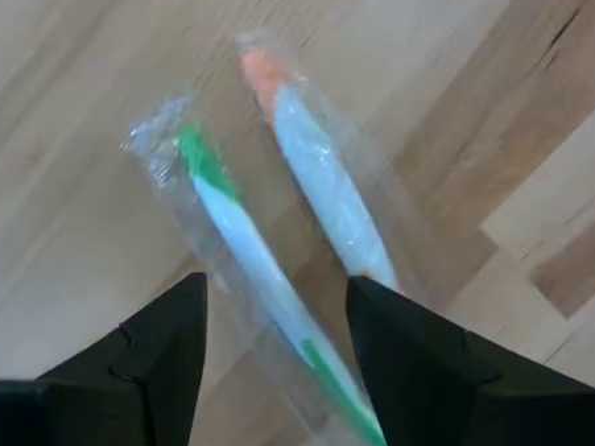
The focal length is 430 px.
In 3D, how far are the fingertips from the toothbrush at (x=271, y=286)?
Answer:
0.006 meters in a straight line.
